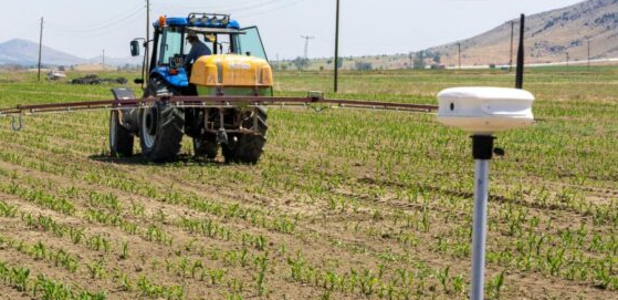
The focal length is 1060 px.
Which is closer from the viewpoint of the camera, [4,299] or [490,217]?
[4,299]

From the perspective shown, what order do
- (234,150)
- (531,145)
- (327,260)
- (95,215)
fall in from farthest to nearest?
(531,145)
(234,150)
(95,215)
(327,260)

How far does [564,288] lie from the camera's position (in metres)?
8.56

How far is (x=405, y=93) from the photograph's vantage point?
5253 cm

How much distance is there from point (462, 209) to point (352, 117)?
62.0 ft

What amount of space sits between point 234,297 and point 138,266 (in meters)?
1.41

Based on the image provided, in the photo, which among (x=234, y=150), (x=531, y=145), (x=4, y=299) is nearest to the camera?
(x=4, y=299)

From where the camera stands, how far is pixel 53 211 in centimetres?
1209

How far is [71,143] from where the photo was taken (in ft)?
72.5

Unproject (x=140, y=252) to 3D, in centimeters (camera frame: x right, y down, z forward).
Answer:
(-154, 94, 969)

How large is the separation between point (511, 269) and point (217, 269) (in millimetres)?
2513

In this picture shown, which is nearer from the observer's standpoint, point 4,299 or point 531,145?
point 4,299

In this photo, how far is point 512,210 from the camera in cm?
1275

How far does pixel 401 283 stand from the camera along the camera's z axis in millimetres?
8541

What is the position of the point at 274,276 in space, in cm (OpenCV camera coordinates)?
(-28, 104, 876)

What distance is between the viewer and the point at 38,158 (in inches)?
722

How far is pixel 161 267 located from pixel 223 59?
8.32m

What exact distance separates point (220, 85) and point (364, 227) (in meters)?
6.07

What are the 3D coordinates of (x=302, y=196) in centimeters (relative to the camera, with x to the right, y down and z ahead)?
(-9, 60, 1379)

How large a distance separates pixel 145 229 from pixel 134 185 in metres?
3.69

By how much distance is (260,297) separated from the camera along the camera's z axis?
26.4 ft

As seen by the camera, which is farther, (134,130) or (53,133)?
(53,133)

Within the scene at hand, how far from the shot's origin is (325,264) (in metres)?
9.26
